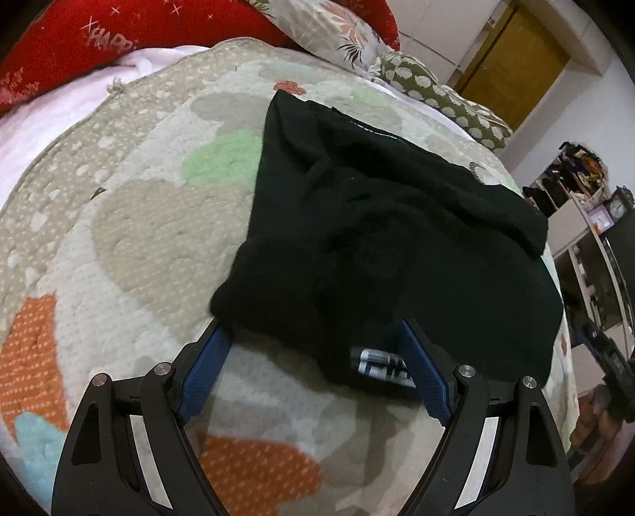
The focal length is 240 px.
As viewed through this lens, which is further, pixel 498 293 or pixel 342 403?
pixel 498 293

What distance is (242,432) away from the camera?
8.7 centimetres

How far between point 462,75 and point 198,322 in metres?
2.991

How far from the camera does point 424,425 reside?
11.2cm

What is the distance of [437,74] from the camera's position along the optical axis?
1.372 meters

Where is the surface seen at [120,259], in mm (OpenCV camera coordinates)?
(-111, 0, 109)

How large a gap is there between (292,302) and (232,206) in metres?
0.083

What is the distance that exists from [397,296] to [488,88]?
3.049m

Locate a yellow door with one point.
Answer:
(512, 67)

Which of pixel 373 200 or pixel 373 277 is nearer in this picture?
pixel 373 277

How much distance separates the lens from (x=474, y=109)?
1.512ft

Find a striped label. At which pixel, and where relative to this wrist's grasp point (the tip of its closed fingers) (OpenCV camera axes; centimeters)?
(381, 363), offset (3.4, 1.7, -2.0)

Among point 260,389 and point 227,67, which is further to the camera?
point 227,67

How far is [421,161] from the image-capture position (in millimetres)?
211

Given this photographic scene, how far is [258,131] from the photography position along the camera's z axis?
0.204m

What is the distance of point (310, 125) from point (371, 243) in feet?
0.434

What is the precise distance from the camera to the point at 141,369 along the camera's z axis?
0.086 meters

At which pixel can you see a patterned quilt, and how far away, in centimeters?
(139, 238), 11.9 centimeters

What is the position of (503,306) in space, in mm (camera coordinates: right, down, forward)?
(158, 39, 157)

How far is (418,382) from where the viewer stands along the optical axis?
0.278 ft
